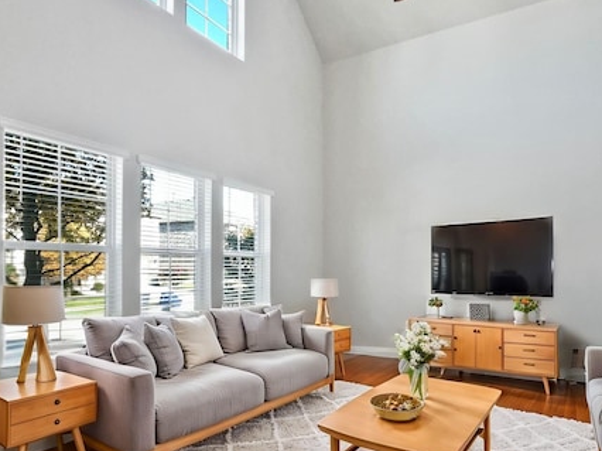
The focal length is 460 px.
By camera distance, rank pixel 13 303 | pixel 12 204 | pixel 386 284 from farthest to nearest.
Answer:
pixel 386 284, pixel 12 204, pixel 13 303

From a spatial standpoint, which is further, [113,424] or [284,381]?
[284,381]

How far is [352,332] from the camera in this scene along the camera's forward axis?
621cm

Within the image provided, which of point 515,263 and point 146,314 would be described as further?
point 515,263

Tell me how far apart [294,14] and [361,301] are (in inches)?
155

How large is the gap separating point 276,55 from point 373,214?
2388mm

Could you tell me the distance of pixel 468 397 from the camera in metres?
2.90

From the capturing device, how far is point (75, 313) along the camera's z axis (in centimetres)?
363

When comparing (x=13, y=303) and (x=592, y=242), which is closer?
(x=13, y=303)

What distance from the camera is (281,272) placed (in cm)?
573

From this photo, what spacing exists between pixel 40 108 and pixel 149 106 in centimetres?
95

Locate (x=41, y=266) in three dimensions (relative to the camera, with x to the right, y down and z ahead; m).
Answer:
(-1.82, 0.29, 3.41)

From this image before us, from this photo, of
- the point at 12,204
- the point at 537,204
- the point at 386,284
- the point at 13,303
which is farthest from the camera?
the point at 386,284

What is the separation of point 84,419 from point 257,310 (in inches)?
78.0

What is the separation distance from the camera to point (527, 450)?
2.99 meters

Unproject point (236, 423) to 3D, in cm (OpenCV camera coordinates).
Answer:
(-45, 142, 336)

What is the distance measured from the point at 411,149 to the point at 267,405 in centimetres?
369

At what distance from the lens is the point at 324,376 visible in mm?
4210

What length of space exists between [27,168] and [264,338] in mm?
2296

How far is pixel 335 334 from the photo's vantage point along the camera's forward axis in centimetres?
484

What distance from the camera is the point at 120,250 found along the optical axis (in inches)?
155

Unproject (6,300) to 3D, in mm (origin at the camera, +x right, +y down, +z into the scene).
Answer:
(-1621, 415, 2685)

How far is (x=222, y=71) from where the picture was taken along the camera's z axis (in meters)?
4.95
